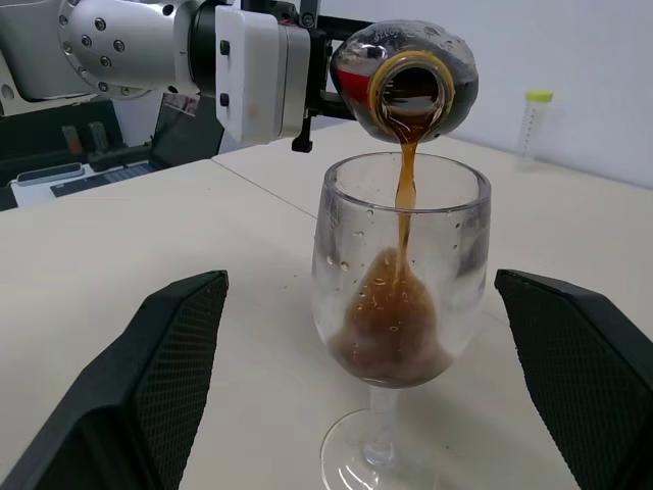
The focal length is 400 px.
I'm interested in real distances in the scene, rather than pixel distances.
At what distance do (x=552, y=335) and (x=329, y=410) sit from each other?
0.21m

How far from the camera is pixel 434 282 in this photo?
0.14m

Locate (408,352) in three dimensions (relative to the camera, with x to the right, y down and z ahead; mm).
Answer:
(32, 40, 148)

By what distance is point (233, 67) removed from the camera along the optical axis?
0.559 ft

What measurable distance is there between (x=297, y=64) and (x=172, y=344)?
0.14m

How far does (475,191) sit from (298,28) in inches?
4.01

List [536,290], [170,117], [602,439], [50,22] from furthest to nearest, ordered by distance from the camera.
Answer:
[170,117] > [50,22] > [536,290] > [602,439]

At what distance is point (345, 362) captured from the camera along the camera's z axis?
163mm

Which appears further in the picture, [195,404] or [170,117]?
[170,117]

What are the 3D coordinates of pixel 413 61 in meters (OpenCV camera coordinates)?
(0.031, -0.061, 0.135)

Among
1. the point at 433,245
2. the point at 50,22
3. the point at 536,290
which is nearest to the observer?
the point at 536,290

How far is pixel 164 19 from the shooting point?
197 millimetres

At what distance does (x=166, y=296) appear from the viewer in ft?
0.25

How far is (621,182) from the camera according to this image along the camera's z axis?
55.2 centimetres

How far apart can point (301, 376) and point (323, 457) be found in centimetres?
6.0

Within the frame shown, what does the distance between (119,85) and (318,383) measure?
0.22m

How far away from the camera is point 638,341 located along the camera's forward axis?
0.06 meters

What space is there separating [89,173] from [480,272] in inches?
40.72

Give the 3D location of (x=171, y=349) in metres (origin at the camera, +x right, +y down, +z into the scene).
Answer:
(-0.025, 0.018, 0.067)

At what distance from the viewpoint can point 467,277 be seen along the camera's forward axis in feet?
0.46

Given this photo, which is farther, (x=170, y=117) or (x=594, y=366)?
(x=170, y=117)

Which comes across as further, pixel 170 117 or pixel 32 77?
pixel 170 117

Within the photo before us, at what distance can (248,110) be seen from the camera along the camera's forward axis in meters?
0.17
